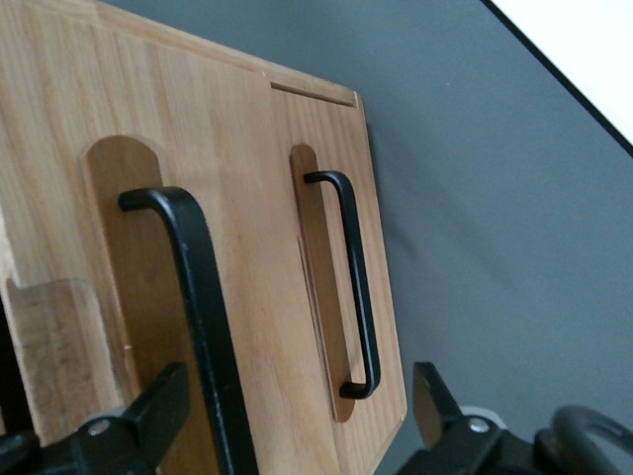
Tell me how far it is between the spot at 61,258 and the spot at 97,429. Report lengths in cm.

Around 5.6 cm.

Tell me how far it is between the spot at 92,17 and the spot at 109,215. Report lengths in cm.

Around 7.8 cm.

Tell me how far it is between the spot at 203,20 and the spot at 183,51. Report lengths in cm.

Around 34.4 cm.

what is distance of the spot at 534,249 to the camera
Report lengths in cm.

Around 32.5 cm.

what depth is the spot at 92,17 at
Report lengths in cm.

Around 14.4 cm.

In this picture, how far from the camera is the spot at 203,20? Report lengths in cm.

Around 46.4 cm.

